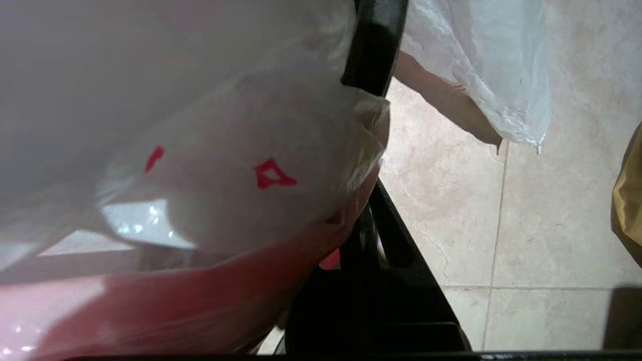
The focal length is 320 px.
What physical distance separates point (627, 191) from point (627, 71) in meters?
0.15

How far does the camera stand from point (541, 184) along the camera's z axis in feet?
1.31

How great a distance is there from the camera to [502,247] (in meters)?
0.40

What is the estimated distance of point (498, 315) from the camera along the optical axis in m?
0.41

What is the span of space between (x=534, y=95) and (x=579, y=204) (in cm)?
21.3

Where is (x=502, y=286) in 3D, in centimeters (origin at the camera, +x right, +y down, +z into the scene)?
(23.0, 13.3, 40.8)

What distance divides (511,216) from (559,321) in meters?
0.17

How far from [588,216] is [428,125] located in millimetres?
252

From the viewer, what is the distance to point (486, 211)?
1.295 feet

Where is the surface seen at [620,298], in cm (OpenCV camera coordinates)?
(40.5, 15.8, 43.4)

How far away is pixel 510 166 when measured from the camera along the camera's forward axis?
393 millimetres

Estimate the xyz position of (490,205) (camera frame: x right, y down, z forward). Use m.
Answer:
(0.207, 0.029, 0.394)

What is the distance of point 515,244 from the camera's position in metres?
0.40

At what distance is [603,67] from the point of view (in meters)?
0.39

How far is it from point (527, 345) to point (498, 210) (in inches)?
7.55

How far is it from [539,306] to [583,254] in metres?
0.09

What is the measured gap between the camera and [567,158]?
15.80 inches

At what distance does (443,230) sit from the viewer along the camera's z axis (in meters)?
0.39
